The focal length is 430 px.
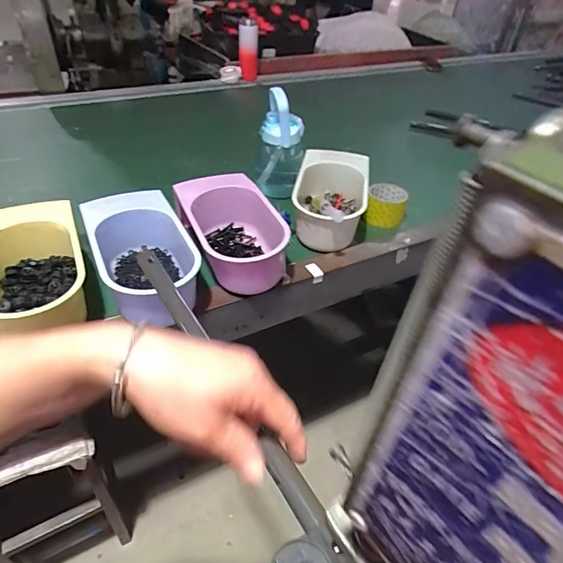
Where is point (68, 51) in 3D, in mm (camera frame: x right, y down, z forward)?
(-576, -622, 1155)

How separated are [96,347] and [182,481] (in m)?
1.094

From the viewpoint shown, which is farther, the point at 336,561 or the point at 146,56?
the point at 146,56

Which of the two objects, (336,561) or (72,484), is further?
(72,484)

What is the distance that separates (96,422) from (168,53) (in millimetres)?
1254

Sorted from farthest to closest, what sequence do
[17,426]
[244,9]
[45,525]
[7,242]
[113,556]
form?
1. [244,9]
2. [113,556]
3. [45,525]
4. [7,242]
5. [17,426]

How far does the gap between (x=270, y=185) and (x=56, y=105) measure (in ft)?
1.986

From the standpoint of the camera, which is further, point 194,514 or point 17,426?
point 194,514

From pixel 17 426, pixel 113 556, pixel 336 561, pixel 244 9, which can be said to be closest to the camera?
pixel 336 561

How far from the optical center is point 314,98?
4.045ft

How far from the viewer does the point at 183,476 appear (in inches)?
48.17

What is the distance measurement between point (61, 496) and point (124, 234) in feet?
2.542

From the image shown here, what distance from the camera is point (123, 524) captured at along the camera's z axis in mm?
1114

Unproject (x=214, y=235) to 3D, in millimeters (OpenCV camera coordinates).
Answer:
(-123, -85, 782)

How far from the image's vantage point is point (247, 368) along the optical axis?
284 mm

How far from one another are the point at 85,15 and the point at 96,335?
43.48 inches

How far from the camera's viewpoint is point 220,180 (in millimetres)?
774

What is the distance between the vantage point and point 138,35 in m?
1.068

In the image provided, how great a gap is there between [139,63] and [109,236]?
725mm

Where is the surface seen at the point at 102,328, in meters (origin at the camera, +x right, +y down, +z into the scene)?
(-0.120, 0.032, 0.287)

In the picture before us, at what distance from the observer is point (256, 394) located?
0.913 feet

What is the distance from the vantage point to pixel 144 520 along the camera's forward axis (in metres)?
1.153

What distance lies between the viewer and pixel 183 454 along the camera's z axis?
1.265 meters
